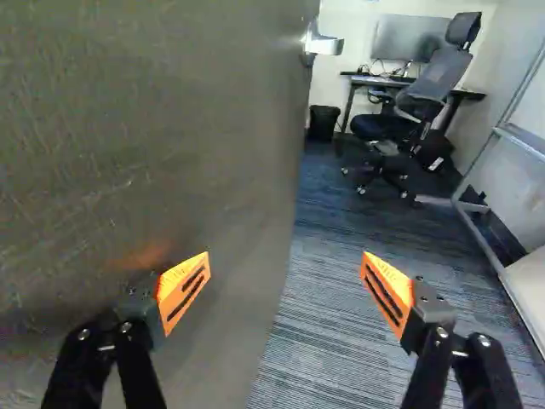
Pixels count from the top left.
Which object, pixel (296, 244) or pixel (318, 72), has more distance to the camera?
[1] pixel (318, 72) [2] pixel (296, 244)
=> 1
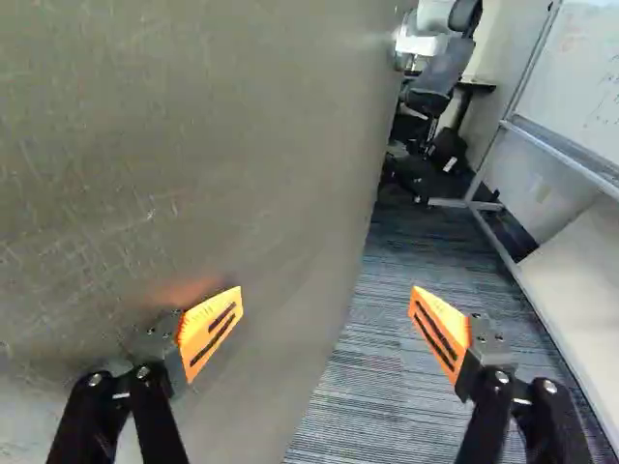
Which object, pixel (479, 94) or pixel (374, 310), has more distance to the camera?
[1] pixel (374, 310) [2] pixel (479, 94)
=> 2
